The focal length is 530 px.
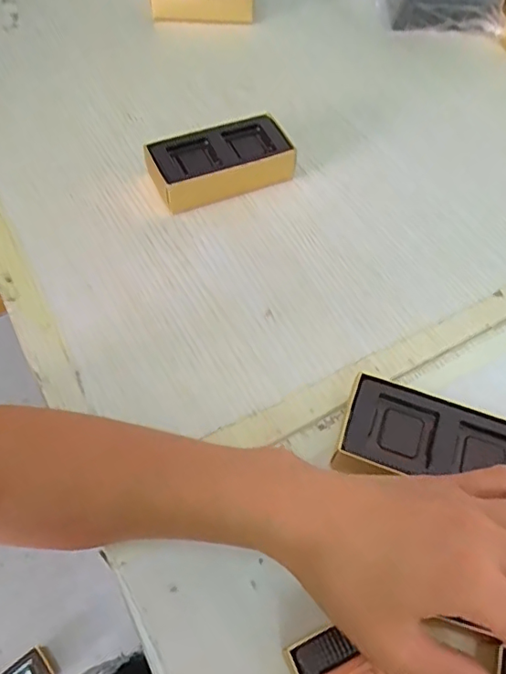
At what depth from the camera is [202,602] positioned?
285mm

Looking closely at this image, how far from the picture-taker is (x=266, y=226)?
1.396ft

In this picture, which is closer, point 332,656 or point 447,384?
point 332,656

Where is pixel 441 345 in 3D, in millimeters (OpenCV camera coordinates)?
(133, 6, 372)

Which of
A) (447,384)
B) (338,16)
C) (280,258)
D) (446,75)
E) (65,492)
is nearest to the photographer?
(65,492)

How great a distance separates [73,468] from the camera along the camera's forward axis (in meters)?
0.265

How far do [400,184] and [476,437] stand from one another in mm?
247

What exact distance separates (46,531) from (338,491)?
14.7 centimetres

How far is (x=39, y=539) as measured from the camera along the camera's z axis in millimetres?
270

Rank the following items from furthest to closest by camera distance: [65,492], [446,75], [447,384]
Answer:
[446,75] → [447,384] → [65,492]

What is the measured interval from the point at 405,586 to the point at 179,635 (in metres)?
0.131

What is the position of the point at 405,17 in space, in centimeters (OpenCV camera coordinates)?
(16.6, -34.9, 57.7)

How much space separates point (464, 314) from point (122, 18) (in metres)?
0.602

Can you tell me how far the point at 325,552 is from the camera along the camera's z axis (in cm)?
22.5

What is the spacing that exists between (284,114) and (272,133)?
6.5 centimetres

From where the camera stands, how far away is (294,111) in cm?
50.7

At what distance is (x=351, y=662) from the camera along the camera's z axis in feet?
0.793

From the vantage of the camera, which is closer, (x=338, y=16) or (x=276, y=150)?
(x=276, y=150)

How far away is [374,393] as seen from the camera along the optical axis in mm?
317

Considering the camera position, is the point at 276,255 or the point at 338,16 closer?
the point at 276,255

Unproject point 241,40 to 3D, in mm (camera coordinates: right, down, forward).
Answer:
(-12, -324, 577)

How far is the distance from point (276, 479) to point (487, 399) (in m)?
0.185

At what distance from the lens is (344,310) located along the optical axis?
385 mm
